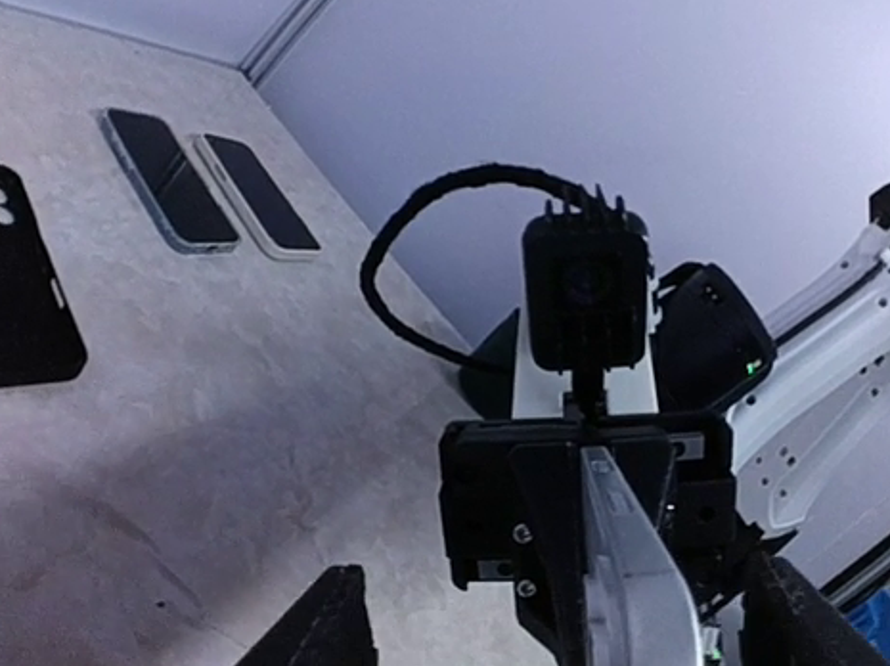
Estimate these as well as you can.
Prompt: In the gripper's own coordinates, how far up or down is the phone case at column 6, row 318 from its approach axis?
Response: Move 5.2 cm down.

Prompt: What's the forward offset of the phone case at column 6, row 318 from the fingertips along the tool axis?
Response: Around 15.9 cm to go.

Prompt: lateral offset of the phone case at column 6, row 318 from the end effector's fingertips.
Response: Estimate: 26.8 cm to the left.

